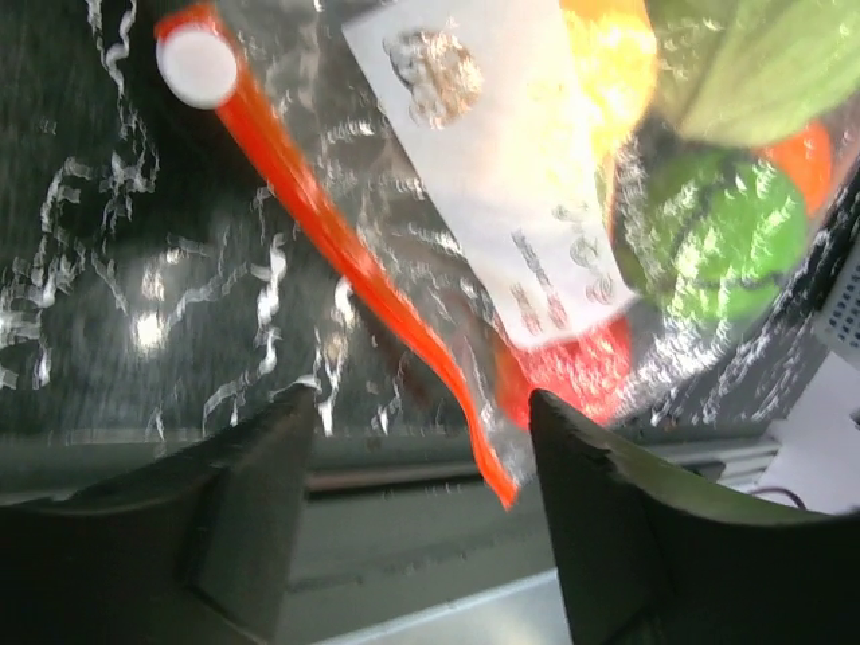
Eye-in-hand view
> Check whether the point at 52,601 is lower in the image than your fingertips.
Yes.
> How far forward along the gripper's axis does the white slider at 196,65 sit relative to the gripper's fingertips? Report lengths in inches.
1.4 in ahead.
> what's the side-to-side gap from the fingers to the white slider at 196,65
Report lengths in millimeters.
Just about 50 mm to the left.
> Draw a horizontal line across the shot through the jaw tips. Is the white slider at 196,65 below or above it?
In the shot, the white slider at 196,65 is above the jaw tips.
